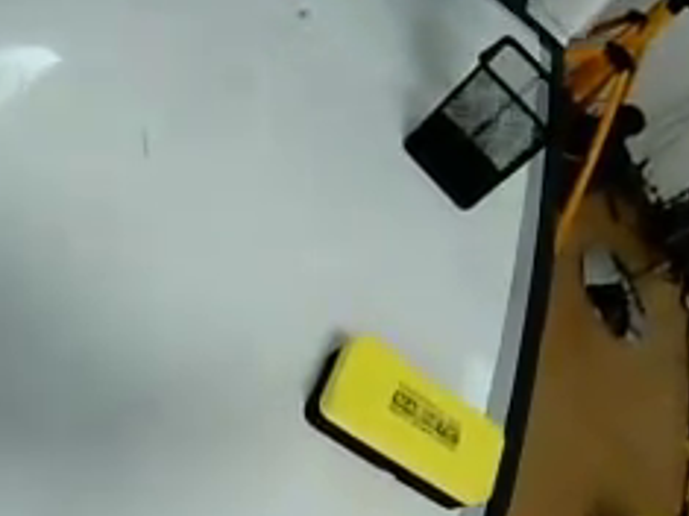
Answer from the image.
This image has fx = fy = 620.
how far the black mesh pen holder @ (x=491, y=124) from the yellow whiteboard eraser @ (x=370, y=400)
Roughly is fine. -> 22cm
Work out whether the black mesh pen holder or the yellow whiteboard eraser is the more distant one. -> the black mesh pen holder
